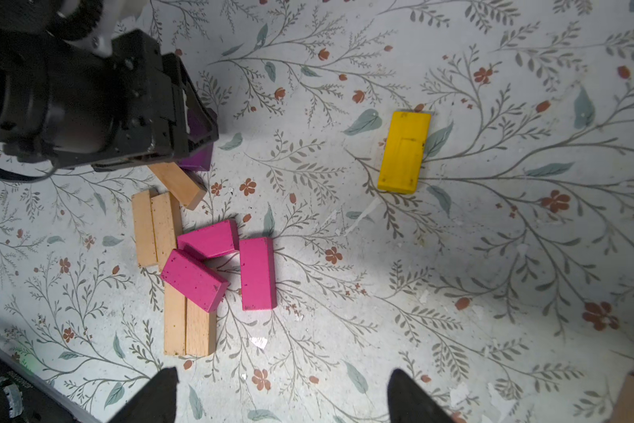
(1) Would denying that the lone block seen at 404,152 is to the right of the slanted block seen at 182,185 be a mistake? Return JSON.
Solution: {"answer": "yes"}
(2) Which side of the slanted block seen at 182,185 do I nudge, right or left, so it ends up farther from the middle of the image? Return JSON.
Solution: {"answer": "right"}
